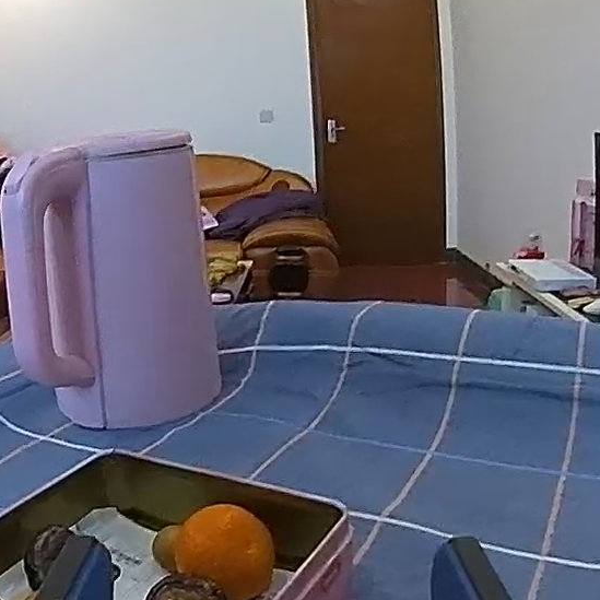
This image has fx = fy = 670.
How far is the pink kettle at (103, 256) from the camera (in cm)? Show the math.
Physical size ≈ 21.0 cm
Endpoints: (89, 140), (125, 427)
Apparent size = √((125 - 89)² + (427 - 140)²) = 289 px
Distance = focal length × physical size / apparent size = 670 × 21.0 / 289 = 48.7 cm
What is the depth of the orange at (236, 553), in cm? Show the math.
Physical size ≈ 4.5 cm
Endpoints: (181, 524), (272, 573)
Apparent size = √((272 - 181)² + (573 - 524)²) = 103 px
Distance = focal length × physical size / apparent size = 670 × 4.5 / 103 = 29.3 cm
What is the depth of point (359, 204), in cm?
430.9
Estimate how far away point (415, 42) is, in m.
3.962
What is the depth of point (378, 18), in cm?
391.2
